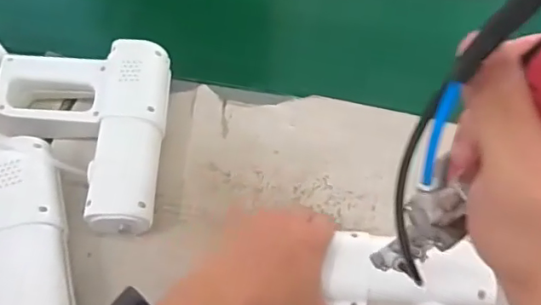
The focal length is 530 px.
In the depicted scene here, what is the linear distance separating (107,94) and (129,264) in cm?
18.0

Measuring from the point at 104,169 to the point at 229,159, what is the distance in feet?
0.43

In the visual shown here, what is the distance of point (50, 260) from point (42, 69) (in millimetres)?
231

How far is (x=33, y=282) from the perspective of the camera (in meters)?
0.47

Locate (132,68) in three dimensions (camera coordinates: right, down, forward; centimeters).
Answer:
(-14.9, -9.1, 57.2)

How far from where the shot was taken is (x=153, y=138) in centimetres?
55.6

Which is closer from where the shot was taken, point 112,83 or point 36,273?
point 36,273

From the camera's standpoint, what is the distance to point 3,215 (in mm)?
493

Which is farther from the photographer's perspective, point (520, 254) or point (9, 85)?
point (9, 85)

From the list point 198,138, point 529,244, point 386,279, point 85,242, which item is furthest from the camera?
point 198,138

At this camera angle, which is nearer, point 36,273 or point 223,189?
point 36,273

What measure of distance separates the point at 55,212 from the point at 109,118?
0.360 ft

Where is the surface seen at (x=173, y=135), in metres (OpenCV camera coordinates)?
(-0.111, -0.020, 0.609)

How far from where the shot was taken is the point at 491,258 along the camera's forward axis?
21.3cm

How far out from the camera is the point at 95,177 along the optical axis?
0.53 meters

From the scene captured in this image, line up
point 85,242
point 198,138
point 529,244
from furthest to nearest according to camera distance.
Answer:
point 198,138 → point 85,242 → point 529,244

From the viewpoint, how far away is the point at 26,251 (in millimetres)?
480

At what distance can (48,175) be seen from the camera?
52.6 cm

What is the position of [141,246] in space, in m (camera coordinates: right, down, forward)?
(-0.130, 0.094, 0.540)

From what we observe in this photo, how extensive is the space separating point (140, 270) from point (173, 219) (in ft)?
0.20

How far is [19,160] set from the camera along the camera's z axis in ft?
1.71

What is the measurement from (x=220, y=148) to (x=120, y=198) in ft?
0.41

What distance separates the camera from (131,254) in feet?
1.75
